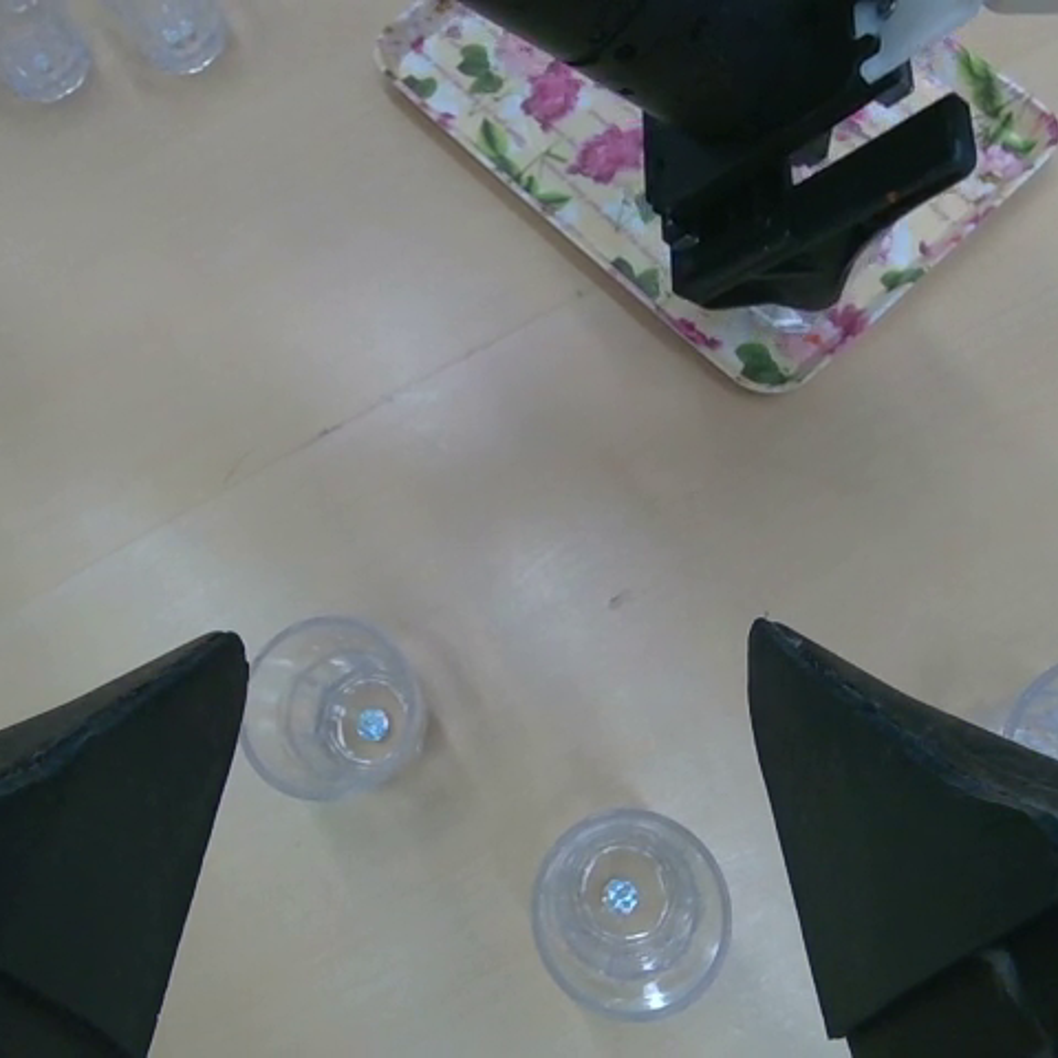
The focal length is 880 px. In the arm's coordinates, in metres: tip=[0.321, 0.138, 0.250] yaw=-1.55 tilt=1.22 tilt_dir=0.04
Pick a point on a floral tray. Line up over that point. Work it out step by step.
Floral tray: pixel (536, 122)
Going straight down, the gripper lands at: (543, 766)
Offset right in the image ≈ 0.004 m
Offset up in the image ≈ 0.323 m
Image right, in the arm's axes = (cos(yaw), sin(yaw)) = (cos(-1.55), sin(-1.55)) = (0.021, -1.000)
Image up, in the arm's axes = (-sin(yaw), cos(yaw)) = (1.000, 0.021)
Move = offset right × image right + offset up × image up = 0.004 × (0.021, -1.000) + 0.323 × (1.000, 0.021) = (0.323, 0.003) m
Goal = tip + move = (0.321, 0.138) + (0.323, 0.003) = (0.644, 0.141) m
Length of the move = √(0.323² + 0.003²) = 0.323 m
Already lined up (within 0.02 m)? 0.323 ≥ 0.02, so no
